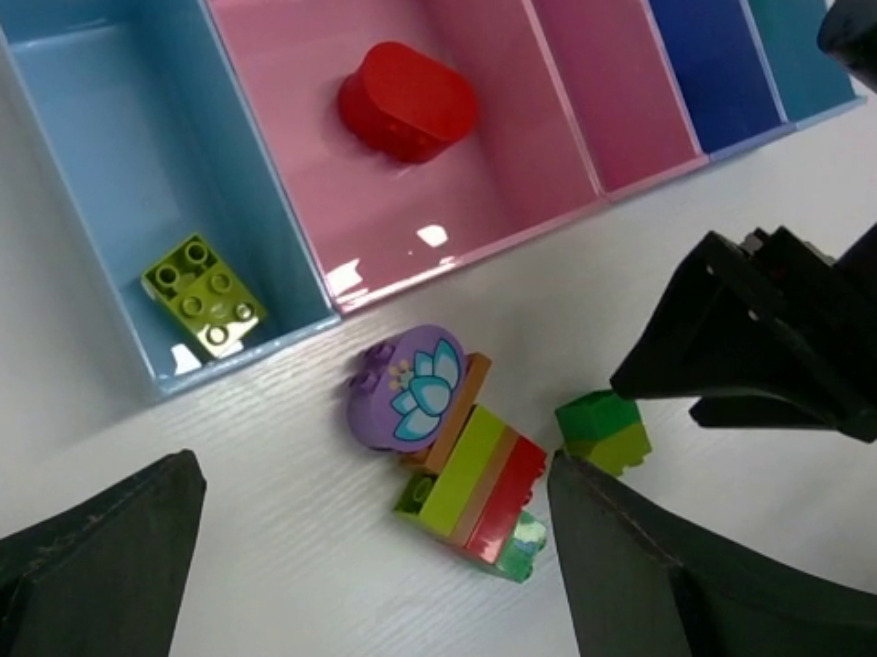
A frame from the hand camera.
Going by the photo, to move the green brick at x=599, y=416 to where the red lego at x=407, y=105 is, would you go right or left? left
For moving the red lego at x=407, y=105 to the green brick at x=599, y=416, state the direction in the image: up or down. down
